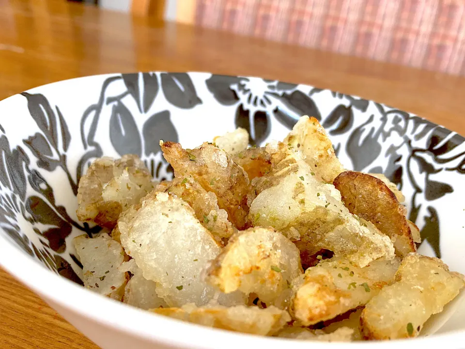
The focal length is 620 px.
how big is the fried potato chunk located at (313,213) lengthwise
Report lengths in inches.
~1.8 in
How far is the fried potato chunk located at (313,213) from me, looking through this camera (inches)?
~7.1 in
